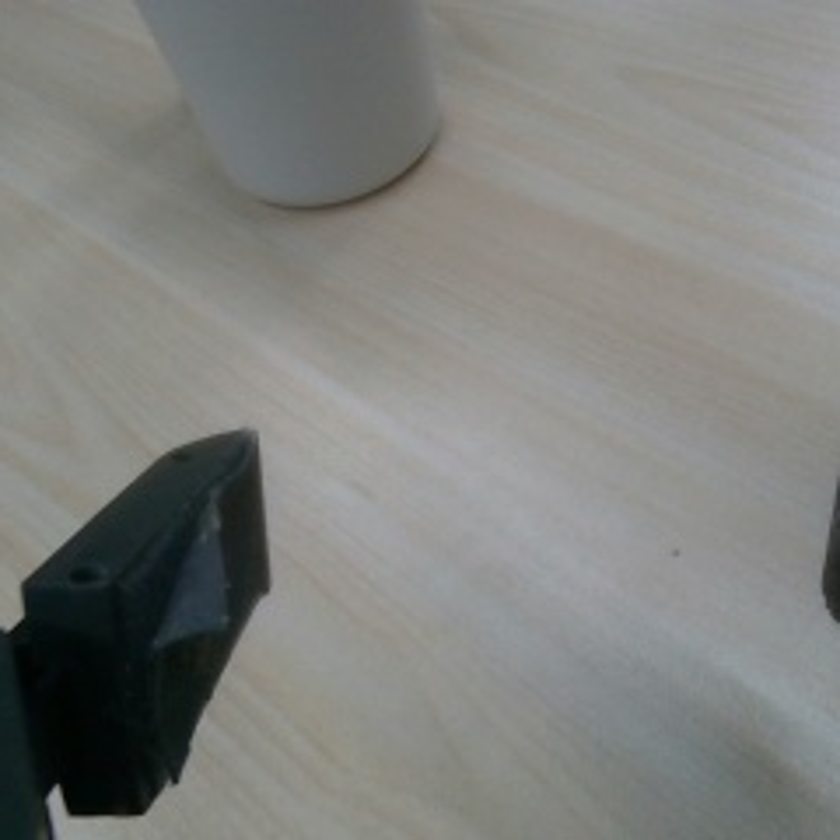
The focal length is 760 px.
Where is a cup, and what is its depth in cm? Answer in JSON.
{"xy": [302, 75], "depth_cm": 19.2}
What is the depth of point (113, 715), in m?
0.065
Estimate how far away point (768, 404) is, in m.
0.166
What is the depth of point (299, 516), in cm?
16.8
